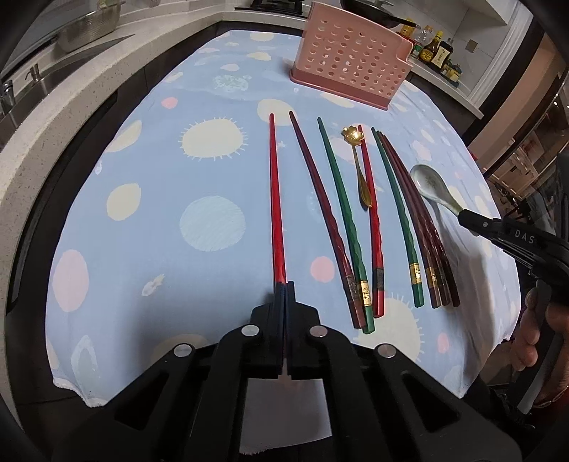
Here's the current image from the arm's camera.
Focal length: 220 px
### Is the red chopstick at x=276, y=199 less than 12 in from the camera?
Yes

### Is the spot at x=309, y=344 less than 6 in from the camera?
Yes

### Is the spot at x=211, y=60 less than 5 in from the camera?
No

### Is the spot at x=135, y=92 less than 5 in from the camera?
No

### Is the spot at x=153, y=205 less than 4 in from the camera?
No

